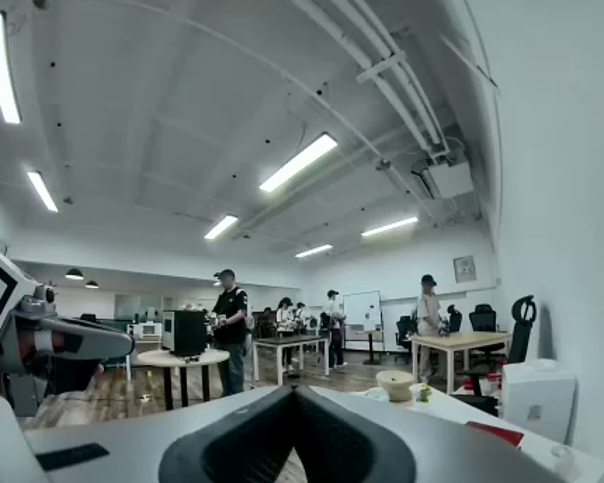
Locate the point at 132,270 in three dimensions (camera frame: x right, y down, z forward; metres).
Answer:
(-3.886, 0.527, 4.055)

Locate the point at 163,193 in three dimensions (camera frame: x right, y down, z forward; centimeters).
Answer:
(-302.4, -116.1, 422.1)

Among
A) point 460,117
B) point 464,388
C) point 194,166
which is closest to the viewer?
point 464,388

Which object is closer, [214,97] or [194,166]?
[214,97]

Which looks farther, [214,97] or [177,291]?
[177,291]

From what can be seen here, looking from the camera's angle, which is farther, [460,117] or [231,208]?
[231,208]

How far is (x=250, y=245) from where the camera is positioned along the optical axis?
639.5cm

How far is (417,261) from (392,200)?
1.874 meters

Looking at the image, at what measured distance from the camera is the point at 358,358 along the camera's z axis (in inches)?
187.13

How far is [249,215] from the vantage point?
5325 mm

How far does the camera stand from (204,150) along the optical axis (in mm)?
3360

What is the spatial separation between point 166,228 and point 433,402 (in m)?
5.860

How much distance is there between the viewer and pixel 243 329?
252.5 cm

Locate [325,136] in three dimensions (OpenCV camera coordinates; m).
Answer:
(0.237, -1.079, 2.121)

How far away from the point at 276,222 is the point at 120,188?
379.4 centimetres

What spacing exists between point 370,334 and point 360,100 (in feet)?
15.309

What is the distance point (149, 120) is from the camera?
8.618 feet

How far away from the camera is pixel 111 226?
394.5cm

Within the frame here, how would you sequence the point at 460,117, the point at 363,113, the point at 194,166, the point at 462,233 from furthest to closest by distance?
1. the point at 462,233
2. the point at 194,166
3. the point at 363,113
4. the point at 460,117

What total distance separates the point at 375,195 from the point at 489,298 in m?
3.435

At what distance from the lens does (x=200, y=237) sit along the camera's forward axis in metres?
5.389

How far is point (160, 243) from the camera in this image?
465.7 cm

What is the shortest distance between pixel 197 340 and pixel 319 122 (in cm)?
323.6
